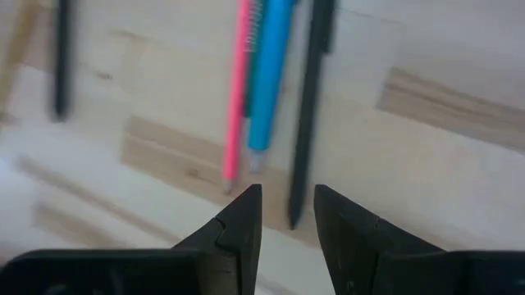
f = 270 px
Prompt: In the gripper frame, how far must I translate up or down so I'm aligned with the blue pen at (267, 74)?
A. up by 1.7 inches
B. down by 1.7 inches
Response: A.

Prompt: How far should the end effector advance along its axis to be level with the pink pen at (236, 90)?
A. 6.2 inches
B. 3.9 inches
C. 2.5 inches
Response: C.

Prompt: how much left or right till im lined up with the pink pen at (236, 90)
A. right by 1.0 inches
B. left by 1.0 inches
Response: B.

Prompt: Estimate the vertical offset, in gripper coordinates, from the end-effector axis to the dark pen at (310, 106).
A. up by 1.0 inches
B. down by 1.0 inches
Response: A.

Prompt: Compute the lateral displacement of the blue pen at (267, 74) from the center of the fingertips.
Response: left by 0.3 inches

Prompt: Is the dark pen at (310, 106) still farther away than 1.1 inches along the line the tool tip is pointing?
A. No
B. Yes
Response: B.

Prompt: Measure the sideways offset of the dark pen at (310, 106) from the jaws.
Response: right by 0.6 inches

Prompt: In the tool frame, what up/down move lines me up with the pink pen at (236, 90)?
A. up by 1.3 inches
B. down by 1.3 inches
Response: A.

